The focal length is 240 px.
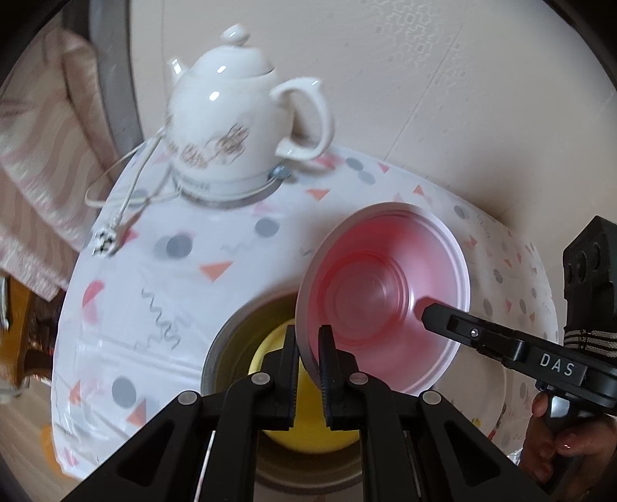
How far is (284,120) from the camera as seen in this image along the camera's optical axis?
0.671 ft

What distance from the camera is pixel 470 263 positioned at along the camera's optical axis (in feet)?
1.081

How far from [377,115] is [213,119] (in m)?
0.263

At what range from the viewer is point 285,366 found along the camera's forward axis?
86 millimetres

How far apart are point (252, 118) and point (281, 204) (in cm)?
12.0

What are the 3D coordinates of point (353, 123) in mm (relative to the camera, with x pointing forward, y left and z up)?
(324, -77, 234)

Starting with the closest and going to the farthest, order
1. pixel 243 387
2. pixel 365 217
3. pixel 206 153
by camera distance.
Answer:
1. pixel 243 387
2. pixel 365 217
3. pixel 206 153

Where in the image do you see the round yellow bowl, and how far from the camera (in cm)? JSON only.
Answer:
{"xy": [308, 433], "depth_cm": 15.0}

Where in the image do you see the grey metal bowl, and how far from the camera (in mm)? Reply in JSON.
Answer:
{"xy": [227, 348], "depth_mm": 157}

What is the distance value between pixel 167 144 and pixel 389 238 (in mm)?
238

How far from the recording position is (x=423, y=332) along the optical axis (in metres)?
0.150

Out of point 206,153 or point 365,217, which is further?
point 206,153

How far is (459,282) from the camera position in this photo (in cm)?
13.0

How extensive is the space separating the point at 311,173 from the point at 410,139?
19.5 cm

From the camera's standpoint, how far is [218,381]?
0.477ft

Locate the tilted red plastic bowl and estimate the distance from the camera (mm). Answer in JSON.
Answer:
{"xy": [385, 294], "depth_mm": 157}

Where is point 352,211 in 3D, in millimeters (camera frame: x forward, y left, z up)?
(304, -61, 76)

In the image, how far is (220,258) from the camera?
23.5 centimetres

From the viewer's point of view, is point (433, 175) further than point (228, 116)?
Yes

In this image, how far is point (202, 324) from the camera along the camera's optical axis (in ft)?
0.668
